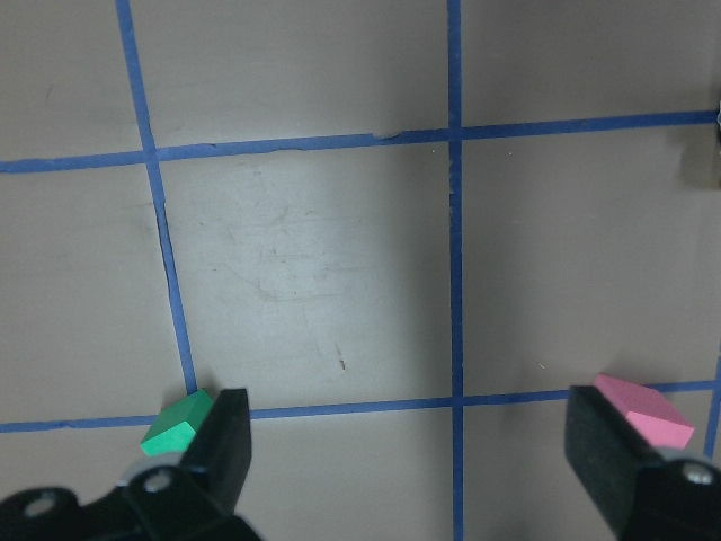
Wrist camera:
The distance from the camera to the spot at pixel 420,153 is 42 centimeters.
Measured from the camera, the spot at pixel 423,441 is 49 centimeters away.
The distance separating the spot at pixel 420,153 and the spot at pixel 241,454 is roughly 32 centimeters.
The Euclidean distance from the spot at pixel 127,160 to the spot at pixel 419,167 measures 23 centimeters.
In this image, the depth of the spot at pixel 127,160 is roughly 41 centimeters.
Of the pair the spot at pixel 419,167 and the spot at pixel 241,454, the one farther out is the spot at pixel 419,167.
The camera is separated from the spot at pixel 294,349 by 46 centimeters.
